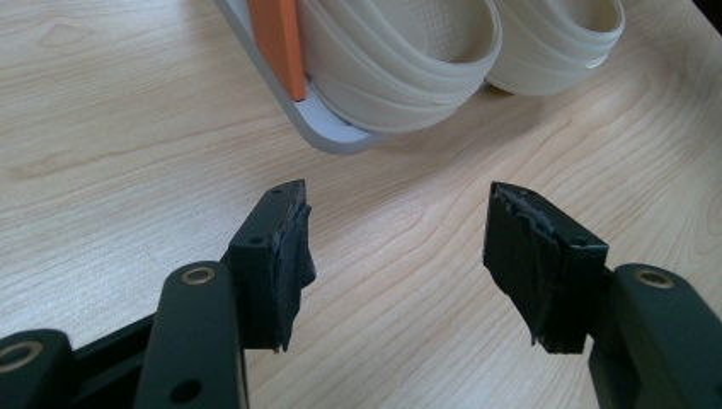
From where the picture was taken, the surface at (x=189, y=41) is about 18.4 centimeters away.
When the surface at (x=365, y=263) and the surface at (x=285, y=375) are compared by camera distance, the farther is the surface at (x=365, y=263).
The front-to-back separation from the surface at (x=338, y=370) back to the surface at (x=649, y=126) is 15.2 centimeters.
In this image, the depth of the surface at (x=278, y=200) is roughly 9.3 centimeters.
